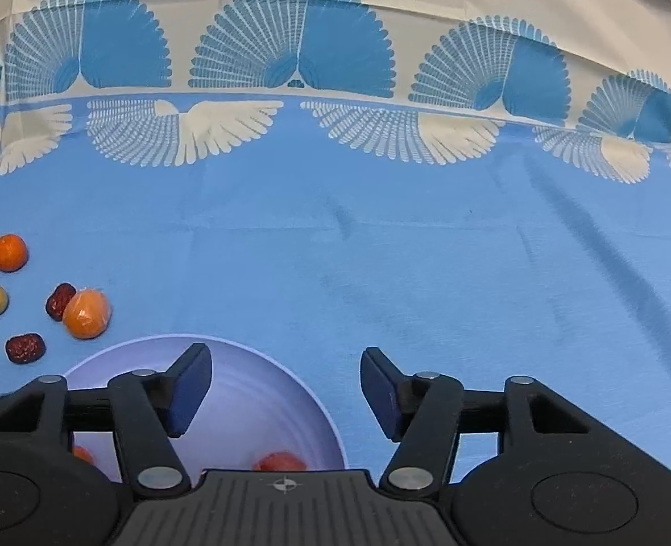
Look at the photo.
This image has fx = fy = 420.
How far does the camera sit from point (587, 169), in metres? 0.50 m
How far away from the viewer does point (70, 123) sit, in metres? 0.49 m
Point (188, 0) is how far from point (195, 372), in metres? 0.52 m
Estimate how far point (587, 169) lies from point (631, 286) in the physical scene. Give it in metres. 0.22 m
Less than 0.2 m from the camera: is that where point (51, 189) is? no
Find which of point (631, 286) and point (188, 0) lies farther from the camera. point (188, 0)
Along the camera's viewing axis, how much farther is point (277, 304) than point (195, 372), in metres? 0.21 m
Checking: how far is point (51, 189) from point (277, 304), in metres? 0.31 m
